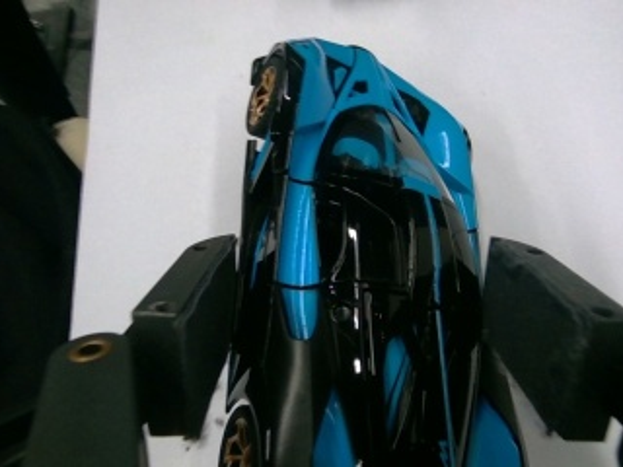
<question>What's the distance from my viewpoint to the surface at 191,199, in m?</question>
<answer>0.160</answer>
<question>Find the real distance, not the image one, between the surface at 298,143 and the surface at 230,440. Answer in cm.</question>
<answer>6.1</answer>
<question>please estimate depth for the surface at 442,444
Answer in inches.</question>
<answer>3.1</answer>
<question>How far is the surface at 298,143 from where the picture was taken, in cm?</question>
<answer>8.8</answer>
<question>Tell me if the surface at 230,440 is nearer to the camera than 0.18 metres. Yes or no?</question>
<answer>yes</answer>
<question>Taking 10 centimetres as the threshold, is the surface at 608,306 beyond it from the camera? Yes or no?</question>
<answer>no</answer>
